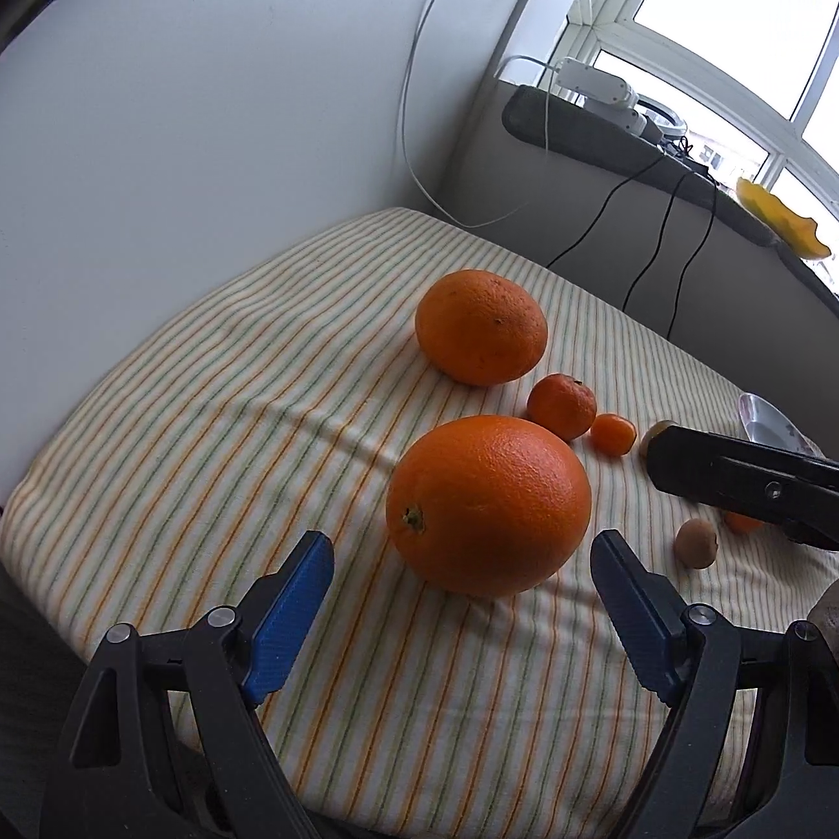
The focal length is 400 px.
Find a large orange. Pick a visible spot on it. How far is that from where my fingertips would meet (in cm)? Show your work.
Where the fingertips would meet: pixel (462, 531), depth ~ 13.1 cm
Large orange: pixel (487, 505), depth ~ 11.1 cm
Ahead = object depth - fingertip depth = 11.1 - 13.1 = -2.0 cm
Right of the fingertips ~ 0.7 cm
Down from the fingertips ~ -1.3 cm
Distance = sqrt(ahead**2 + right**2 + down**2) = sqrt((-2.0)**2 + 0.7**2 + (-1.3)**2) = 2.5 cm
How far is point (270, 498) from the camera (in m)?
0.141
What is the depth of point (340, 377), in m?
0.197
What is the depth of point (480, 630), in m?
0.136
